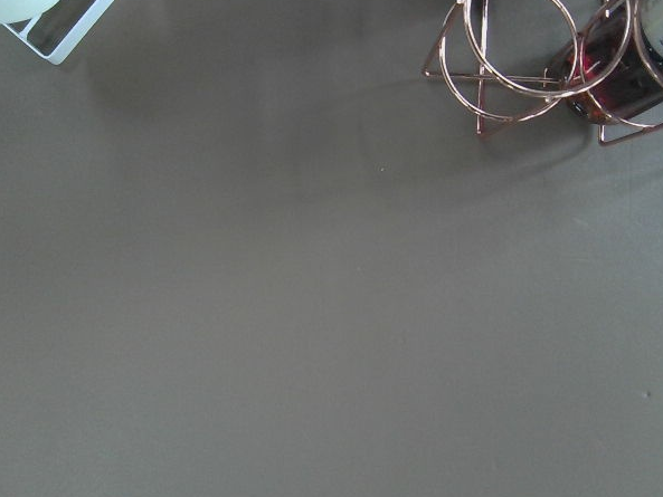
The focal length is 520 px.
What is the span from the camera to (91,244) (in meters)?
0.375

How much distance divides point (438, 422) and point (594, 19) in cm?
28.7

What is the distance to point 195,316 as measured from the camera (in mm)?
377

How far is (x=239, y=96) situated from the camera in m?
0.375

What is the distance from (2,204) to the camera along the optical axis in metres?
0.374

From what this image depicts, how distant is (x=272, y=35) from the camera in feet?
1.229

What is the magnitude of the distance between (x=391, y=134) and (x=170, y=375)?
0.237 m

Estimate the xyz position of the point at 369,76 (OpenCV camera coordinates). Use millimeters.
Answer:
(28, -125, 376)

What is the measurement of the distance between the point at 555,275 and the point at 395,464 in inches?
7.13

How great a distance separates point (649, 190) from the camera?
379mm

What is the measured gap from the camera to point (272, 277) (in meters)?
0.377

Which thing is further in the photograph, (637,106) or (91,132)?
(91,132)

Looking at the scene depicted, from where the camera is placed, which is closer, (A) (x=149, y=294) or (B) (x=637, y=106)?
(B) (x=637, y=106)

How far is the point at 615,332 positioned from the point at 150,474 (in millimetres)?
355

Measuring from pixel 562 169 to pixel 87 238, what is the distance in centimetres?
34.8

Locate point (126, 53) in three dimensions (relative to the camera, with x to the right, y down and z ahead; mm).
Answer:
(-146, -140, 373)

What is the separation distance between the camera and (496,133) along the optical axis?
37.8cm

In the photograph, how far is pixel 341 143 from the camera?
14.81 inches

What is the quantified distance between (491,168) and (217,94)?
0.205 meters

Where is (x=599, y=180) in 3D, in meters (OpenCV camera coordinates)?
(0.197, -0.050, 0.379)

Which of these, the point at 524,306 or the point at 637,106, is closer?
the point at 637,106
